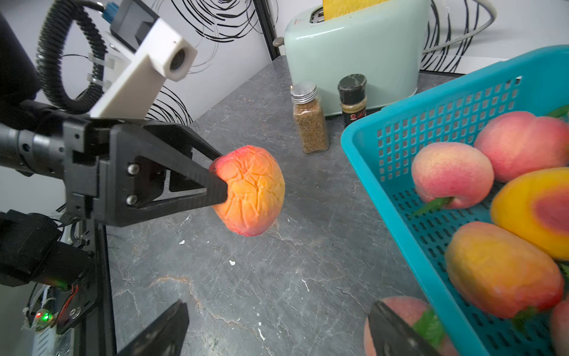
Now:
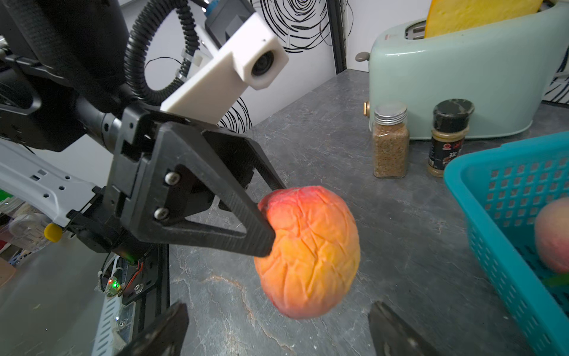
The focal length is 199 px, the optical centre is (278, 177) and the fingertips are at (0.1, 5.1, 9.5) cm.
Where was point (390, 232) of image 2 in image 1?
[317, 199]
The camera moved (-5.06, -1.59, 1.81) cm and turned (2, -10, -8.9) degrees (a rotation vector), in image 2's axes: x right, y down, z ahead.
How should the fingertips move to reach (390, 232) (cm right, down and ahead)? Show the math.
In image 1: (317, 199)
Lens distortion: small
Corrected for the turn = (317, 199) rotated by (-2, 10, 8.9) degrees = (350, 216)
Parallax in x = 350 − 390 = -40 px
Pixels from centre = 350 − 278 = 72 px
Depth = (focal length × move right − pixels from centre × move ahead) / parallax = (199 × (-5.06) − 72 × 1.81) / (-40) = (-1006.94 − 130.32) / (-40) = -1137.26 / (-40) = 28.4 cm
Right of the camera ≈ 16.0 cm
Down from the camera ≈ 7.4 cm
Offset = (right, down, depth) − fingertips = (16.0, 7.4, 28.4) − (0.1, 5.1, 9.5) = (15.9, 2.3, 18.9) cm
Would the fingertips close on that exact spot? no
